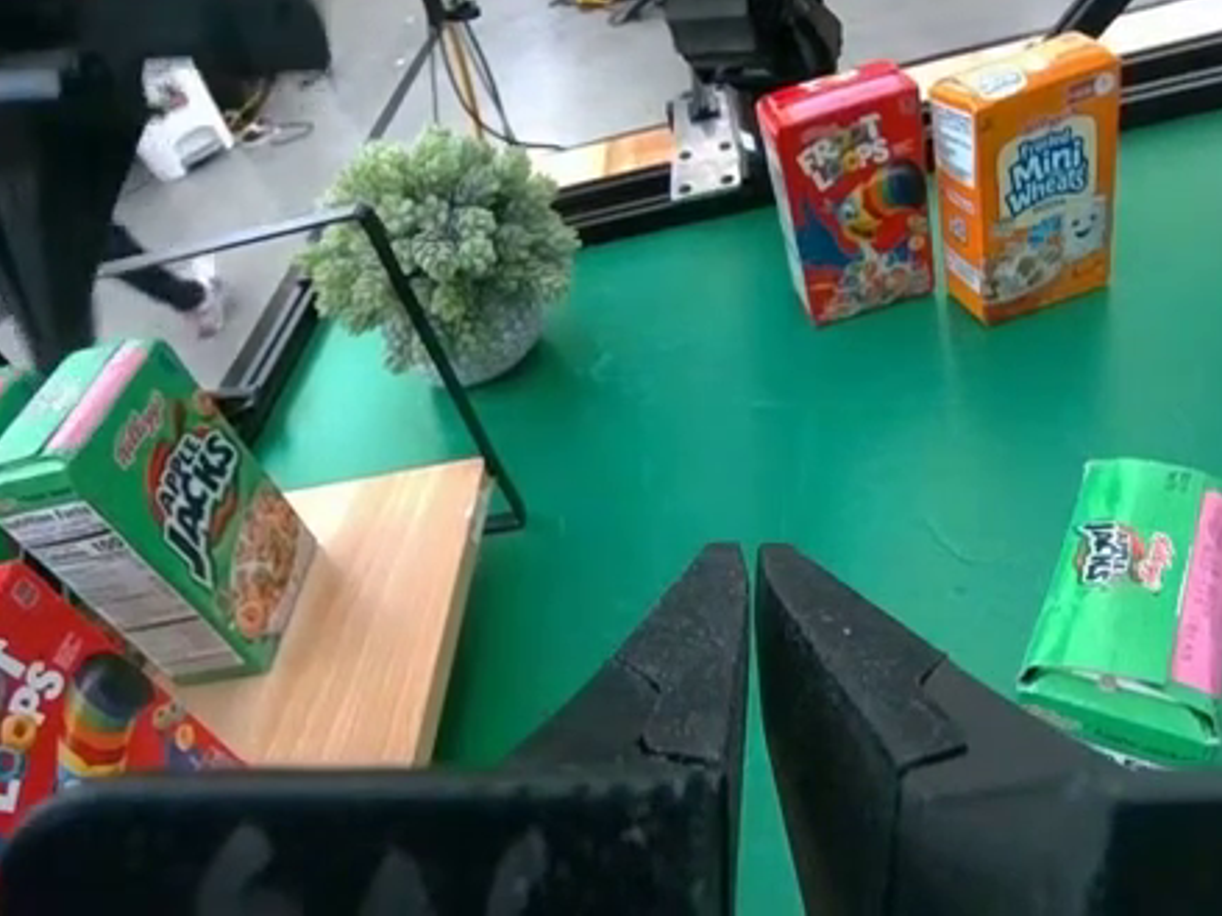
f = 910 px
To drop the red cereal box at 842,126 out of the shot soonest, which way should the camera pan, left or right? Answer: left
If the camera had to dodge the red cereal box at 842,126, which way should it dodge, right or left? Answer: left
